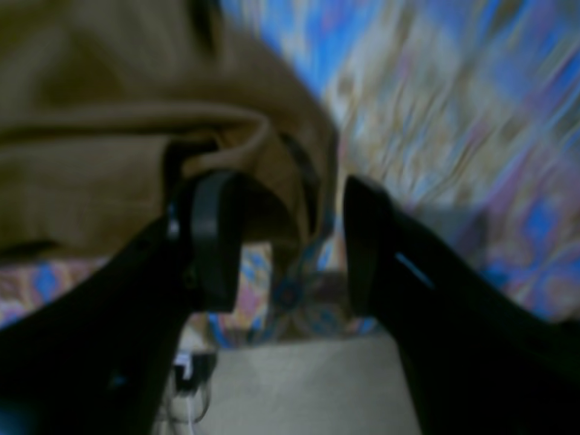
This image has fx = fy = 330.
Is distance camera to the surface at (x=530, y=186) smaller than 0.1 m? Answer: no
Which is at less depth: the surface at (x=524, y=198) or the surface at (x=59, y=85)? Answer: the surface at (x=59, y=85)
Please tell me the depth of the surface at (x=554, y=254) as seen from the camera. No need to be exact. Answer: around 0.16 m
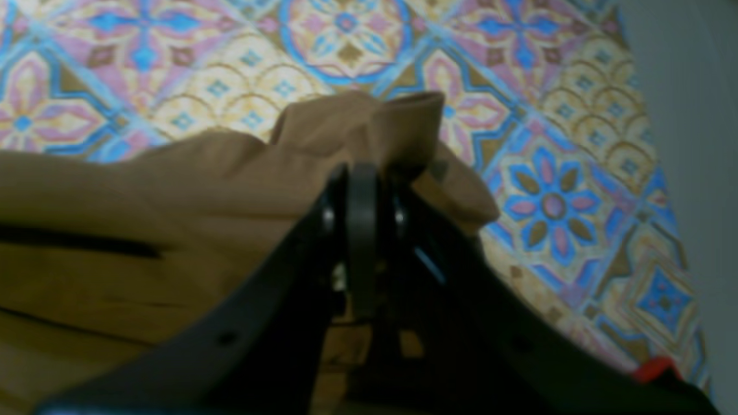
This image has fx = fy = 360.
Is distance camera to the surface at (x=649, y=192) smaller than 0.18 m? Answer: no
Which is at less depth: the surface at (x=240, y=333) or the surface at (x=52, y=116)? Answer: the surface at (x=240, y=333)
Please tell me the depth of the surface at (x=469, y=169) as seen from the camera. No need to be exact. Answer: around 0.23 m
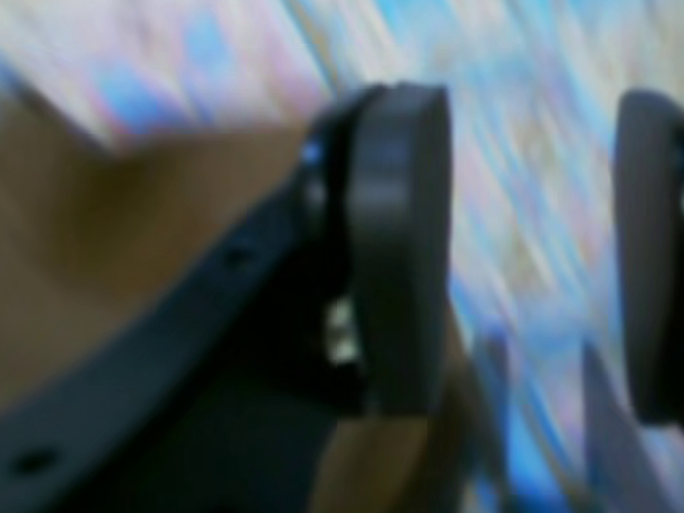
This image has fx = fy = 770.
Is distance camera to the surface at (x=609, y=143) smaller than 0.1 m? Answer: no
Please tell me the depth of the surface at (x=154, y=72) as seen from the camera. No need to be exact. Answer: around 0.28 m
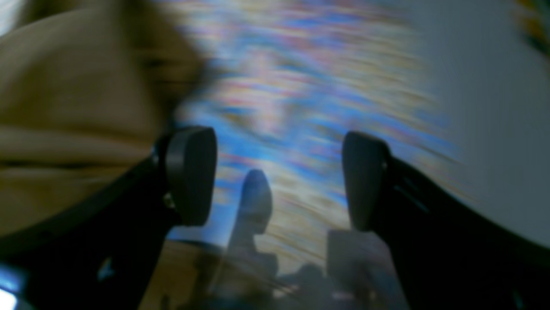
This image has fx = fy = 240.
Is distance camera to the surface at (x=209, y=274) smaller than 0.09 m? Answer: no
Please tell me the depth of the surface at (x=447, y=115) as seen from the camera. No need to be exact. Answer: around 0.21 m
